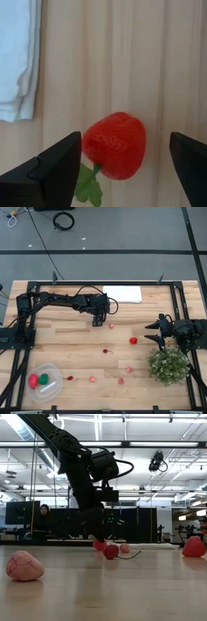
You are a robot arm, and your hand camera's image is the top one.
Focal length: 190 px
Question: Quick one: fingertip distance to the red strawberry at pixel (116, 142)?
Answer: 7 millimetres, roughly.

